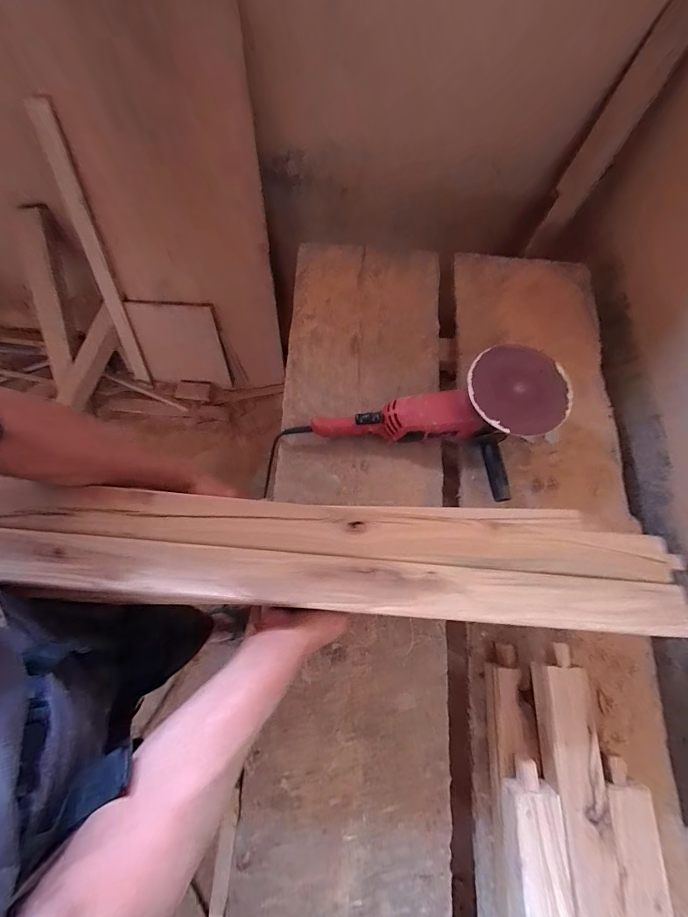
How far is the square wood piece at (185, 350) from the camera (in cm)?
146.3
